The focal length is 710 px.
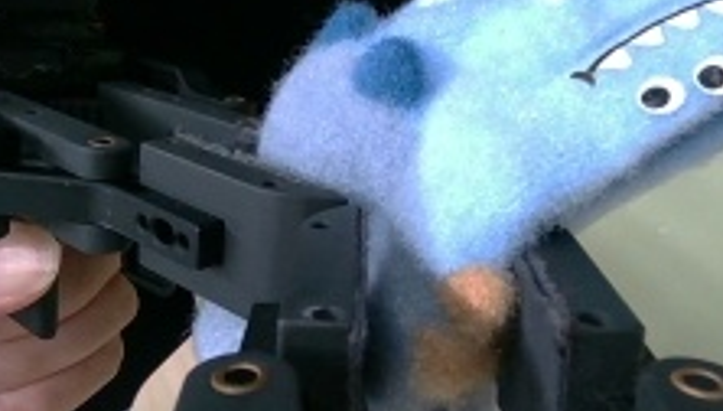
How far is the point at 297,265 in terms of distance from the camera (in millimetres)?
82

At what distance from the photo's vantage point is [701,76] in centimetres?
8.5

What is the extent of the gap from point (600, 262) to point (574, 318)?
213 mm

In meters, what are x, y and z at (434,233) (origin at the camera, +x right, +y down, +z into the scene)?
(0.009, 0.004, 0.092)

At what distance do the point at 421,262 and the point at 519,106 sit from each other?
0.024 meters

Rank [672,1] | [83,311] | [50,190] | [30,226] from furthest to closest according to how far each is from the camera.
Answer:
[83,311], [30,226], [50,190], [672,1]

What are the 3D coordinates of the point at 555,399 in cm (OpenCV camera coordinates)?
(2.0, 2.0, 7.4)

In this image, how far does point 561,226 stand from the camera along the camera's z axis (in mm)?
93

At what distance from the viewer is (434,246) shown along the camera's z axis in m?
0.091

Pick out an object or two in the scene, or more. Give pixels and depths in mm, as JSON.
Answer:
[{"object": "glove", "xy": [581, 66], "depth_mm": 92}]

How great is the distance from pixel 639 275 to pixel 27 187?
215 millimetres

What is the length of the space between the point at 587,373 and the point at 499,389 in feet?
0.074

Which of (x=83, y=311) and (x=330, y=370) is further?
(x=83, y=311)

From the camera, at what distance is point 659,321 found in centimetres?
24.7

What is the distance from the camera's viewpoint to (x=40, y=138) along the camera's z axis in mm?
128

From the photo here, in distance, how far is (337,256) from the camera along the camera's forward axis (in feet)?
0.273

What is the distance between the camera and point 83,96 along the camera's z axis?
17.7 cm

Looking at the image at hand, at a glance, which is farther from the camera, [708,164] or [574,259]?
[708,164]
